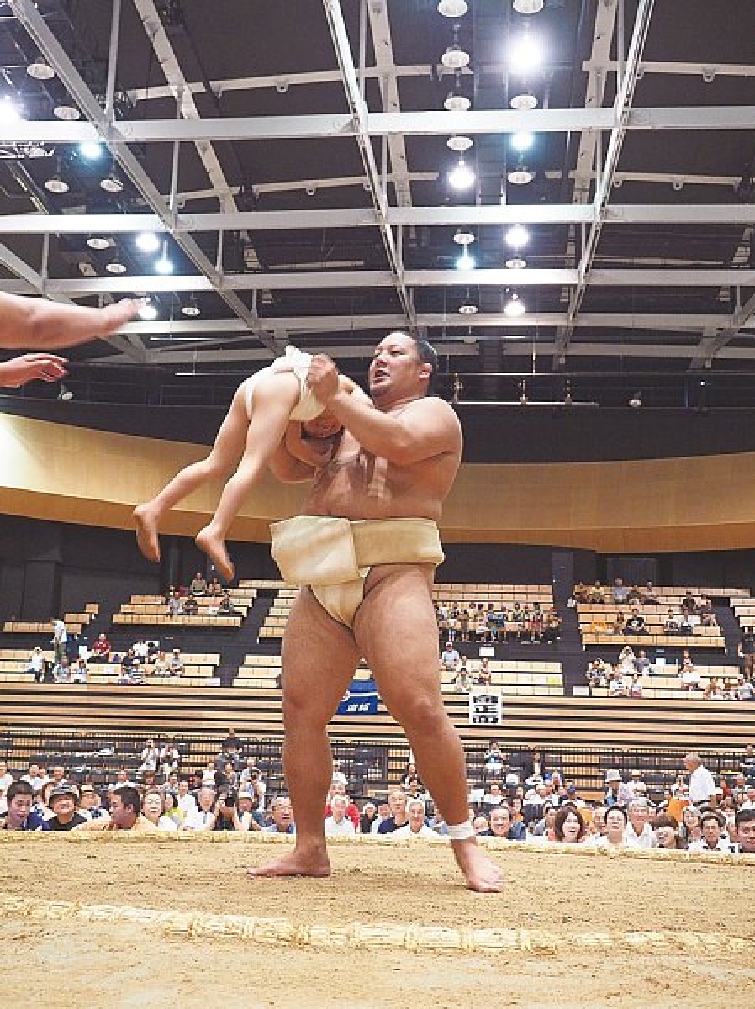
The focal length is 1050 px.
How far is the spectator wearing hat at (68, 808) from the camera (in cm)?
591.0
